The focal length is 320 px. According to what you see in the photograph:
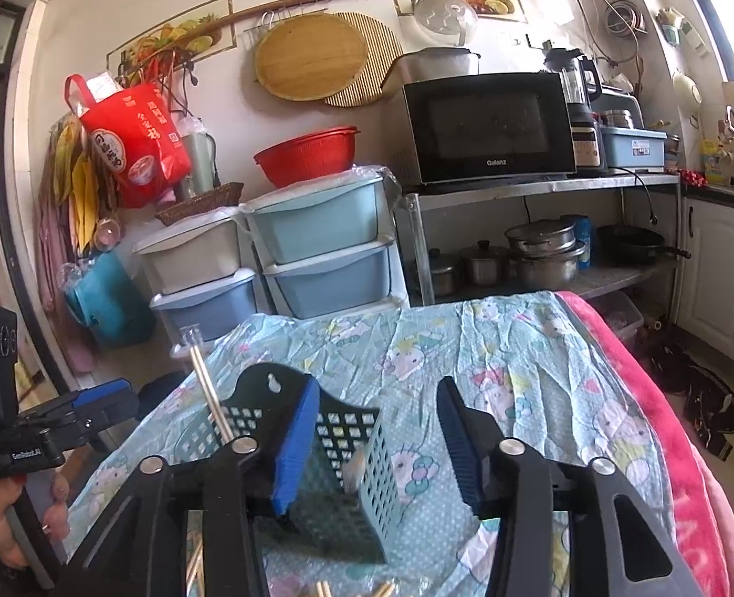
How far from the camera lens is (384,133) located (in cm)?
98.4

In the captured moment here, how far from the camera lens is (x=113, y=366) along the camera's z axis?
3.606ft

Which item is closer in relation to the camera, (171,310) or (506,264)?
(171,310)

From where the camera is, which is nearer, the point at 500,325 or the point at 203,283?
the point at 500,325

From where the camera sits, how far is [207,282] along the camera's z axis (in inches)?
30.94

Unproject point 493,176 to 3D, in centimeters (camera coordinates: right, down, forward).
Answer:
(29.1, -28.5, 67.2)

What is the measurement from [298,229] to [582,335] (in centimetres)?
62.3

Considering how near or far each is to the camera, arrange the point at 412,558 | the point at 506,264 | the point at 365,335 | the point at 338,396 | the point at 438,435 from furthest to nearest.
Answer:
the point at 506,264
the point at 365,335
the point at 338,396
the point at 438,435
the point at 412,558

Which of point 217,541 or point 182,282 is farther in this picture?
point 182,282

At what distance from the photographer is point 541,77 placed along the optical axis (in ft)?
1.758

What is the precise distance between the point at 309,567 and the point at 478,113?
83.8cm

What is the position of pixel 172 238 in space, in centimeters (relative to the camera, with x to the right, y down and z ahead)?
(-49.4, -15.4, 70.3)

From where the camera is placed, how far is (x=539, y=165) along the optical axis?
0.628 meters

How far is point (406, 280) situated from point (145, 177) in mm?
890

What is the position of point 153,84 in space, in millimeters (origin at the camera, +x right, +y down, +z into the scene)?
(-738, -734, 739)

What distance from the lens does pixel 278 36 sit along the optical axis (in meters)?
0.803

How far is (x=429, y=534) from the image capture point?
22.2 centimetres

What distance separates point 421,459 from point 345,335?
0.340 meters

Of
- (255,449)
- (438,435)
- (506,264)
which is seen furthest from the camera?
(506,264)

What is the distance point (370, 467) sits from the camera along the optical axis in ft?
0.622

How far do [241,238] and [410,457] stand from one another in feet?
2.271

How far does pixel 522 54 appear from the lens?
91.4 centimetres

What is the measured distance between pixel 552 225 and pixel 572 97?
44.1 cm
